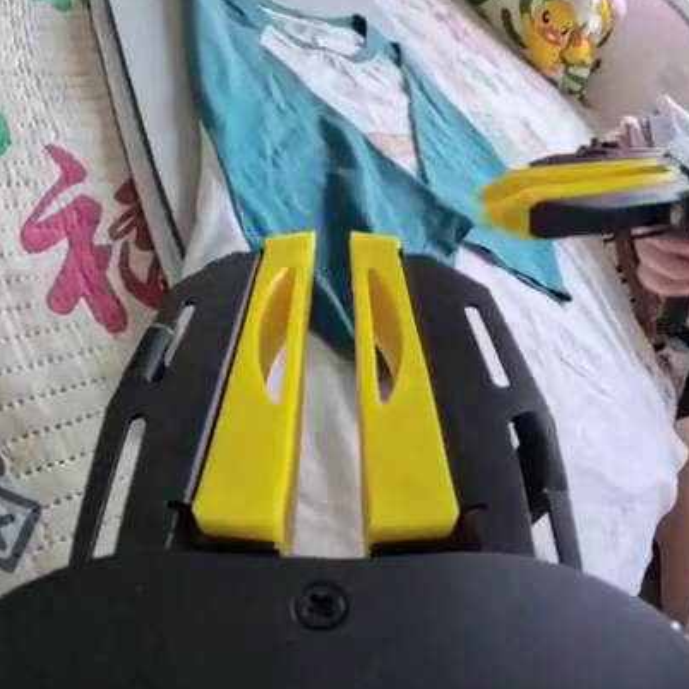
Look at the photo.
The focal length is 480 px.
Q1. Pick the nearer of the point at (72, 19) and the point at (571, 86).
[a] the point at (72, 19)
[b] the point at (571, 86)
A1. [a] the point at (72, 19)

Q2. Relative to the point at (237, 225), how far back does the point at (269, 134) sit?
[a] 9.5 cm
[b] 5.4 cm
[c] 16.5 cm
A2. [b] 5.4 cm

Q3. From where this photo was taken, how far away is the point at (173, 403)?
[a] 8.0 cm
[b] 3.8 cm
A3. [a] 8.0 cm

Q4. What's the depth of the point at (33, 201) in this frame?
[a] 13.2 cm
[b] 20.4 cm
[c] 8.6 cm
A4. [b] 20.4 cm

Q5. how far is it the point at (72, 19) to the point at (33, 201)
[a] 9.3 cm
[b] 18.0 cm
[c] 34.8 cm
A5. [b] 18.0 cm

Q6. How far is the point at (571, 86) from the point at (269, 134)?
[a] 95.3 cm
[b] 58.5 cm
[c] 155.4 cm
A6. [c] 155.4 cm

